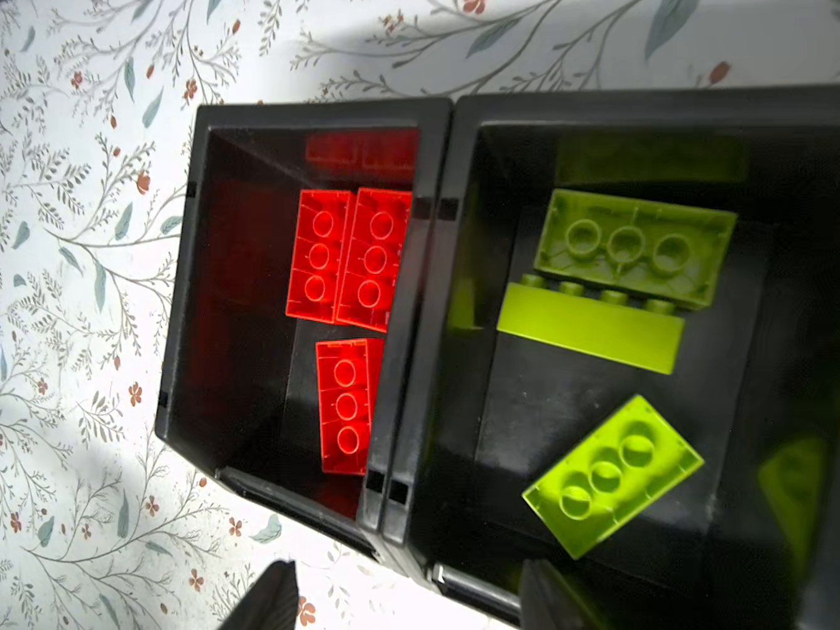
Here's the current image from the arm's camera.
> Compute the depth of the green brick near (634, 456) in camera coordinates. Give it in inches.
6.8 inches
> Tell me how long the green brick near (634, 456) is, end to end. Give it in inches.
2.5 inches
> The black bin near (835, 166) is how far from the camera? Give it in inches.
4.5 inches
